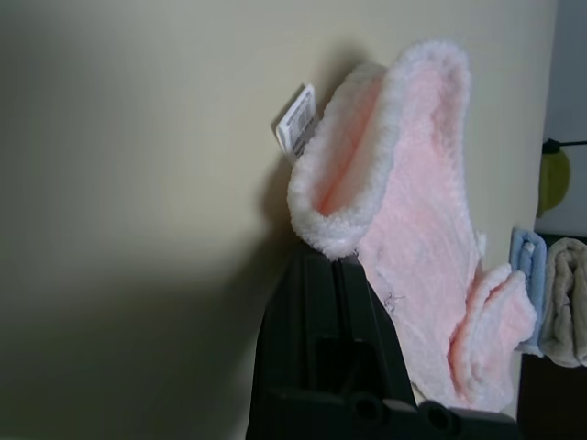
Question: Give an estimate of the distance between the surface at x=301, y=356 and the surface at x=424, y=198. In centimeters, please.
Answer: 13.4cm.

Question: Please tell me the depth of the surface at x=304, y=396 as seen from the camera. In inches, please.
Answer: 2.4in.

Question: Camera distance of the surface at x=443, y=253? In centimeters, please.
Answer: 20.9cm.

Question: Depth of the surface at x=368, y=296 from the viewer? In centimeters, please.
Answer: 9.7cm.

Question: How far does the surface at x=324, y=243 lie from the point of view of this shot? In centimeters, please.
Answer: 11.2cm.

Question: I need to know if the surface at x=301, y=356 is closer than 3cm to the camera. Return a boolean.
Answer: False

